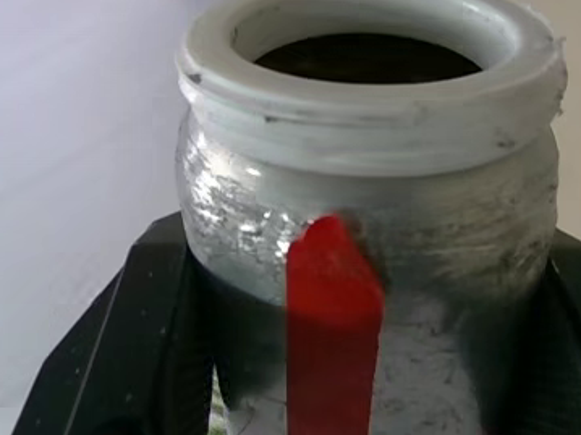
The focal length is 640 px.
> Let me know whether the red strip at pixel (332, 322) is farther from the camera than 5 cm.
yep
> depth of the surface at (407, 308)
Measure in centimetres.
It's 6.3 cm away.
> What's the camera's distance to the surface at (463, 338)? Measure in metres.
Estimated at 0.067 m.
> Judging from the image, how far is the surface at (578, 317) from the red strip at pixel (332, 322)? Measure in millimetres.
roughly 26 mm
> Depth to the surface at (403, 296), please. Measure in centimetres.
Looks like 6.3 cm.
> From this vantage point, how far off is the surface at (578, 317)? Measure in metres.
Around 0.066 m.
